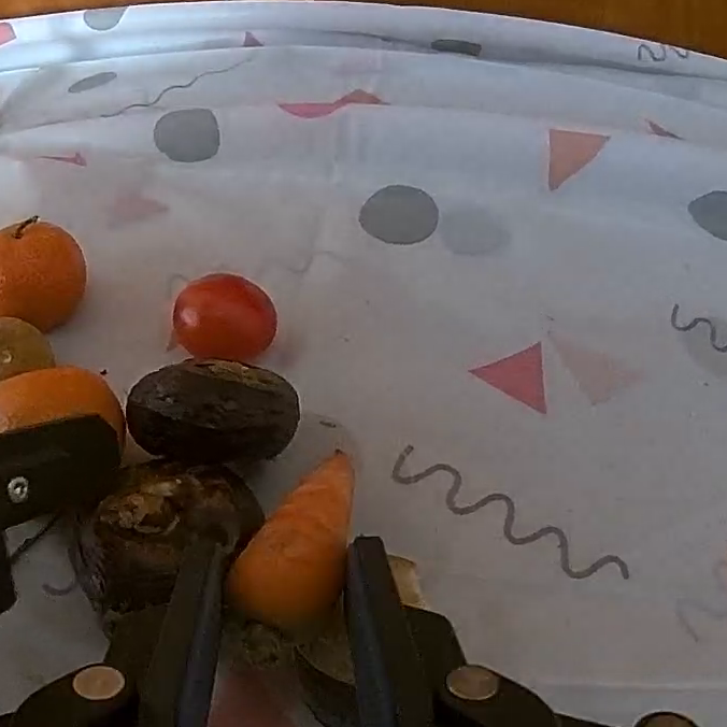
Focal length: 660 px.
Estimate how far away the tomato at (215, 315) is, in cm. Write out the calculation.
Physical size ≈ 3.0 cm
Endpoints: (172, 312), (276, 321)
Size in the image = √((276 - 172)² + (321 - 312)²) = 104 px
Distance from the camera = focal length · physical size / size in the image = 660 · 3.0 / 104 = 19.0 cm
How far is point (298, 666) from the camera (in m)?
0.12
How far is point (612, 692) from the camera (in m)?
0.12
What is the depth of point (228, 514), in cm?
13.9
